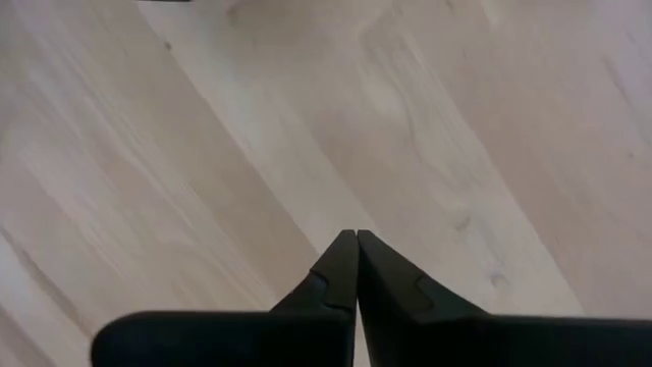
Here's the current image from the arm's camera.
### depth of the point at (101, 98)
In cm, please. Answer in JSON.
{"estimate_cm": 23.3}

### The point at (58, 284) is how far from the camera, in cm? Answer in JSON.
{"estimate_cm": 25.8}

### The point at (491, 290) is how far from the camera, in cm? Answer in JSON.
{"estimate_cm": 24.8}

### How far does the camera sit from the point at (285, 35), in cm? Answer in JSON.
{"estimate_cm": 22.3}

